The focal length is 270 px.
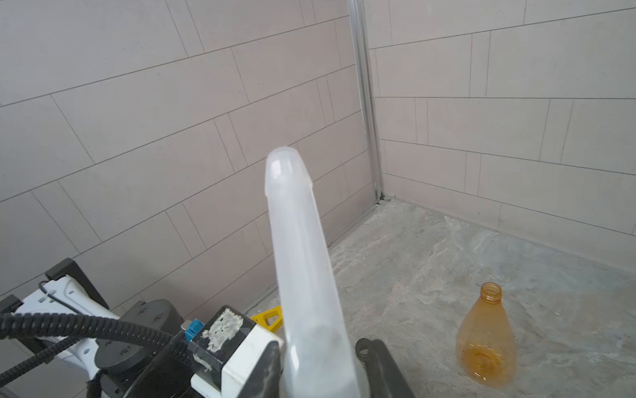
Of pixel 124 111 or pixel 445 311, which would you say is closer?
pixel 124 111

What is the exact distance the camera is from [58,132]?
46.8 cm

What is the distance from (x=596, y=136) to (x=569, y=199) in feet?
0.46

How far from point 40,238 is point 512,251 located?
964 millimetres

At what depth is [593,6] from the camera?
1.446 ft

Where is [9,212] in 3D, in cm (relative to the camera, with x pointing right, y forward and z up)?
(-49.9, 45.6, -1.9)

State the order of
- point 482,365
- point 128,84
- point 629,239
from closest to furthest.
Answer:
point 482,365, point 128,84, point 629,239

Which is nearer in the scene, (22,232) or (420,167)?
(22,232)

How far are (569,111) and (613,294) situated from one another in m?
0.34

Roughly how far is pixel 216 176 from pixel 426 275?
546 millimetres

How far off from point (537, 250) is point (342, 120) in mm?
590

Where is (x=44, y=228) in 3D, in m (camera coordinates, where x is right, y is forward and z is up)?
(-0.473, 0.488, -0.047)

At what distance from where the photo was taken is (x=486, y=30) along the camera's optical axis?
0.56 meters

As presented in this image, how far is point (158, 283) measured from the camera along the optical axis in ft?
2.06

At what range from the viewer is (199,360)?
0.498ft

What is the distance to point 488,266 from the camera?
0.63 m

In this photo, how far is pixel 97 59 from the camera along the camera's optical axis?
0.47m

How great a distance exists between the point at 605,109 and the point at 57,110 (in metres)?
0.95

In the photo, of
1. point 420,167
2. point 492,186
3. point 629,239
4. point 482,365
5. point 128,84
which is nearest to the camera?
point 482,365

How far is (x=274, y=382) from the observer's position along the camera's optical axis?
0.258 feet

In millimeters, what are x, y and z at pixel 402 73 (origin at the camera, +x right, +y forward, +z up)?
(235, 750, 323)

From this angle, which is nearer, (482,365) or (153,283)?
(482,365)

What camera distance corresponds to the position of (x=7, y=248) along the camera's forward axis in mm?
464
